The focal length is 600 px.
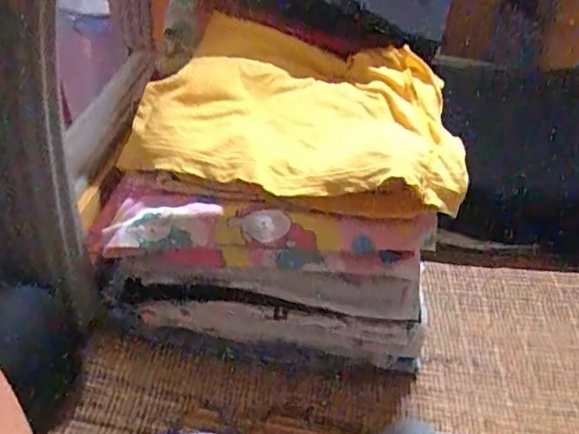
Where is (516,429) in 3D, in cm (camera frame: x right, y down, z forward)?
(18.5, 17.4, 48.7)

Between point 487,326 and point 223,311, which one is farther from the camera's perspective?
point 487,326

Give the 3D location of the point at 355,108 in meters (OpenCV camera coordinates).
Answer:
(0.055, -0.091, 0.501)

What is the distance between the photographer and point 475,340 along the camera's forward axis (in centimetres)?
55.7

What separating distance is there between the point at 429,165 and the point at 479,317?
8.79 inches

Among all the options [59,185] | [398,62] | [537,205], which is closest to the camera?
[59,185]

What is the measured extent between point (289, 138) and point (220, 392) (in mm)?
215

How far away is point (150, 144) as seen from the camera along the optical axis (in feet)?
1.474

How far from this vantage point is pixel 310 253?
1.463 feet

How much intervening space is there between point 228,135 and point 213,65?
9.2 cm

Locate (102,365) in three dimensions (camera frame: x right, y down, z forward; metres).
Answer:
(-0.149, 0.118, 0.475)

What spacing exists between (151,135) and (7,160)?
0.335 feet

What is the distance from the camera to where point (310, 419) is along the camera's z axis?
1.594ft

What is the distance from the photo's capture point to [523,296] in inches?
23.53

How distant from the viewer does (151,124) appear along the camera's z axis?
45.6 centimetres

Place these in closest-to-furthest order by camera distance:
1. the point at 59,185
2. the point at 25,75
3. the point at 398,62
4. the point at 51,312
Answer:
the point at 25,75 < the point at 59,185 < the point at 51,312 < the point at 398,62

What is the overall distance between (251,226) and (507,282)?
314 millimetres

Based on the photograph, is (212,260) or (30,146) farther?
(212,260)

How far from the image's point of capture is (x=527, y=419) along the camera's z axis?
19.53 inches

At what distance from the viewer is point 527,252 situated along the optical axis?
0.645 metres

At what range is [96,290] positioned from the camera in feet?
1.541

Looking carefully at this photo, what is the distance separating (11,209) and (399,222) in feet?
0.898

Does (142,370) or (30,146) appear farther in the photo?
(142,370)
